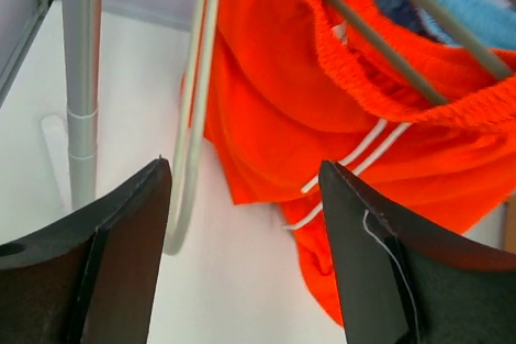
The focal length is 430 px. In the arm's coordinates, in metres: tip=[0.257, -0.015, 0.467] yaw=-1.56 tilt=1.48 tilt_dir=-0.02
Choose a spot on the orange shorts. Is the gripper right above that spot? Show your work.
Orange shorts: pixel (339, 102)
Where the gripper would land: (150, 343)
Error right in the picture ~ 0.137 m
Error up in the picture ~ 0.183 m
Picture right, in the arm's axes = (cos(yaw), sin(yaw)) = (cos(-1.56), sin(-1.56)) = (0.011, -1.000)
Picture up, in the arm's axes = (-sin(yaw), cos(yaw)) = (1.000, 0.011)
Move = error right * picture right + error up * picture up = 0.137 * (0.011, -1.000) + 0.183 * (1.000, 0.011) = (0.185, -0.135) m
New position = tip + move = (0.257, -0.015) + (0.185, -0.135) = (0.442, -0.150) m
Length of the move = sqrt(0.185**2 + (-0.135)**2) = 0.229 m
Lined up (within 0.02 m)? 0.229 >= 0.02, so no
